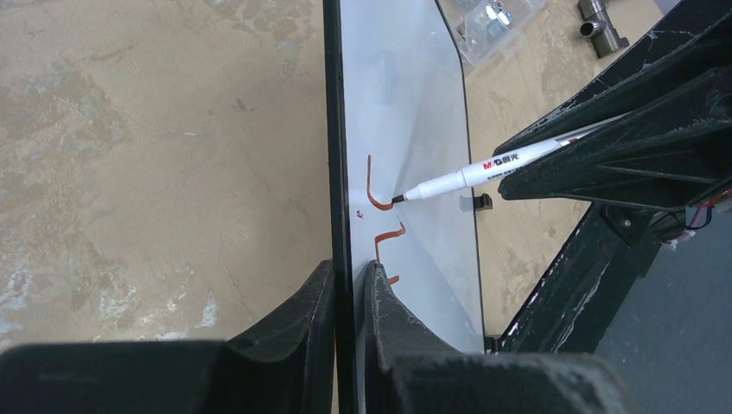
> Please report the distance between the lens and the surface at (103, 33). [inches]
Approximately 12.6 in
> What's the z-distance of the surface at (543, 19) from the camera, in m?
Approximately 0.501 m
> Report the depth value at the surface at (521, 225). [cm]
Approximately 44.5 cm
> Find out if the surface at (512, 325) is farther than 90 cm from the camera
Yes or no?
No
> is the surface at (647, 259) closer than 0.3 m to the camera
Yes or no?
No
